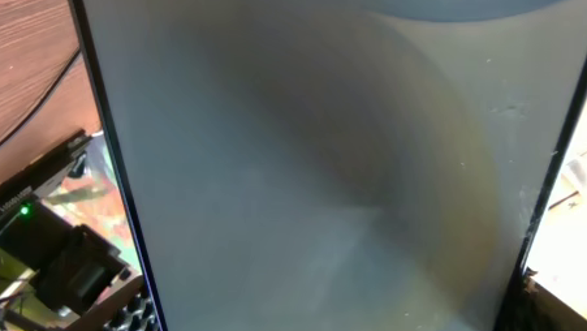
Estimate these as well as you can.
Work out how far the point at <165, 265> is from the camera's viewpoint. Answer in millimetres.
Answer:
83
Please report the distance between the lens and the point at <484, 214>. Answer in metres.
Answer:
0.072
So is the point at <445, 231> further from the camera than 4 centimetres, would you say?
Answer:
Yes
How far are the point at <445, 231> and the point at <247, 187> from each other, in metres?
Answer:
0.036
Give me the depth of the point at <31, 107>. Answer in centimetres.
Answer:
39.5
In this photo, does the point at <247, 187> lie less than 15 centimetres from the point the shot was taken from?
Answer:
Yes
